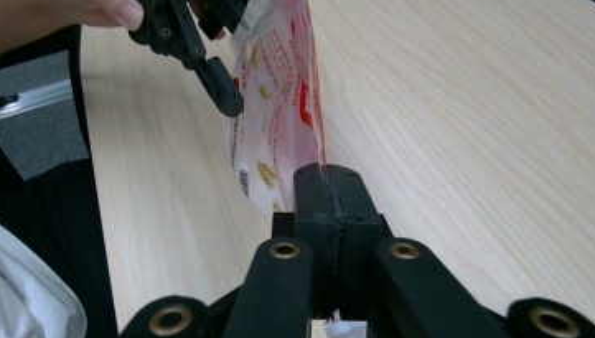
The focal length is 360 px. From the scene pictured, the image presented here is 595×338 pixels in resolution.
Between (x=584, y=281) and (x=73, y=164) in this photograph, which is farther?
(x=73, y=164)

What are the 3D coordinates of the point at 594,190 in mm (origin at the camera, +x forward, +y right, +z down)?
(301, 249, 18)

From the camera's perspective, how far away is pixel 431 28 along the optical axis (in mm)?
420

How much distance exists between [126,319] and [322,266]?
239mm

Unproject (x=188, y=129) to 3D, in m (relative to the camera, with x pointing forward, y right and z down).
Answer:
(0.354, -0.108, -0.039)

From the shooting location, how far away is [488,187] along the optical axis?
307 mm

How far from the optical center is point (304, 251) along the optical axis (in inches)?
2.82

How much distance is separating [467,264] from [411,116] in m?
0.148

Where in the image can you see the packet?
(277, 114)

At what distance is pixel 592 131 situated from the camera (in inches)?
13.14

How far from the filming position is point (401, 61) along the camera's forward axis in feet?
1.288

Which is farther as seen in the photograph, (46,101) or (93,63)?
(46,101)

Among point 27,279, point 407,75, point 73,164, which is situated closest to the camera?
point 27,279

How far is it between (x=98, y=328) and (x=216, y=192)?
0.175 meters

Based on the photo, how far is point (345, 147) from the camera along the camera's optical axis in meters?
0.335

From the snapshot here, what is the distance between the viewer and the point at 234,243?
28.9 centimetres

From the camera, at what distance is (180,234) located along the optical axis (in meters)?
0.294

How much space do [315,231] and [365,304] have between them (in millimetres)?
20
